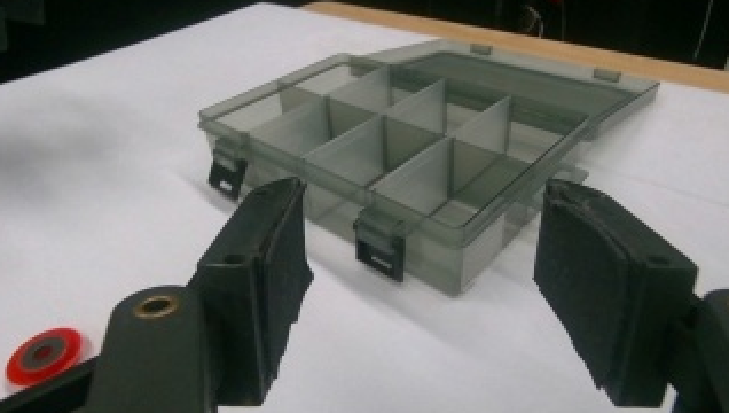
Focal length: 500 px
Locate a red disc and estimate the distance from the camera (m).

x=44, y=354, 0.213 m

Between the surface at x=347, y=191 and the surface at x=631, y=294, which is at greater depth?

surface at x=347, y=191

